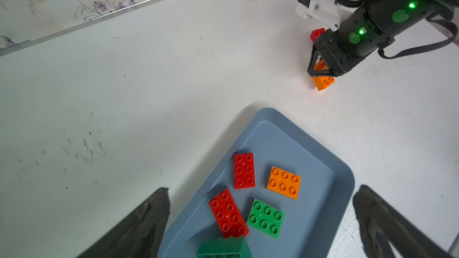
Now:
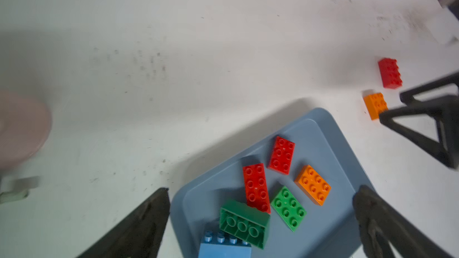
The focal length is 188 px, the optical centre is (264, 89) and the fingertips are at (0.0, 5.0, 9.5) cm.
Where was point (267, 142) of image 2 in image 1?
[227, 164]
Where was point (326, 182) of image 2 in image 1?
[294, 174]
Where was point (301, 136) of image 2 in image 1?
[259, 142]
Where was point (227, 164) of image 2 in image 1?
[196, 205]
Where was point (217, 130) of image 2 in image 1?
[174, 178]
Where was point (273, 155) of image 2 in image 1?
[235, 175]
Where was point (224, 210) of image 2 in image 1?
[201, 255]
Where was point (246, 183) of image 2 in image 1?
[216, 216]
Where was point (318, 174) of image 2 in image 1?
[284, 170]
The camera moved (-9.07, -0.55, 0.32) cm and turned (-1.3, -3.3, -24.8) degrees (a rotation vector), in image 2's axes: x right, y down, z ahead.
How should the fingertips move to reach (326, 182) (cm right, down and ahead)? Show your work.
Match in image 1: (294, 174)
Lens distortion: small
With the camera's turn undone = (294, 174) rotated by (1.3, 3.3, 24.8) degrees = (267, 176)
Shift in x = 267 - 326 = -59 px
Pixels from centre = 267 - 264 = 3 px
Depth = (focal length × move right - pixels from centre × move ahead) / shift = (188 × (-9.07) - 3 × 0.32) / (-59) = (-1705.16 - 0.96) / (-59) = -1706.12 / (-59) = 28.9 cm
Right of the camera ≈ 9.7 cm
Down from the camera ≈ 13.5 cm
Offset = (right, down, depth) - fingertips = (9.7, 13.5, 28.9) - (0.0, 5.0, 9.5) = (9.7, 8.5, 19.4) cm
If I closed now, would that point be between the fingertips? no
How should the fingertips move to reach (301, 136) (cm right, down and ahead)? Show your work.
Match in image 1: (259, 142)
Lens distortion: small
With the camera's turn undone = (259, 142) rotated by (1.3, 3.3, 24.8) degrees = (249, 133)
Shift in x = 249 - 301 = -52 px
Pixels from centre = 249 - 264 = -15 px
Depth = (focal length × move right - pixels from centre × move ahead) / shift = (188 × (-9.07) - (-15) × 0.32) / (-52) = (-1705.16 - (-4.8)) / (-52) = -1700.36 / (-52) = 32.7 cm
Right of the camera ≈ 6.5 cm
Down from the camera ≈ 7.8 cm
Offset = (right, down, depth) - fingertips = (6.5, 7.8, 32.7) - (0.0, 5.0, 9.5) = (6.5, 2.8, 23.2) cm
If I closed now, would that point be between the fingertips? no
